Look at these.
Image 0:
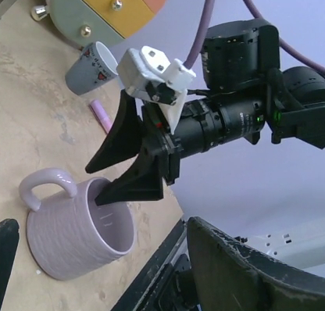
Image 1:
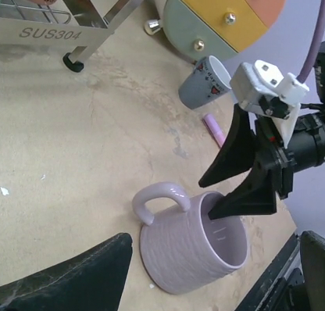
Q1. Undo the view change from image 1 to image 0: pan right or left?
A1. left

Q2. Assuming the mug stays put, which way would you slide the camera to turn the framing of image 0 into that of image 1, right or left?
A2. left

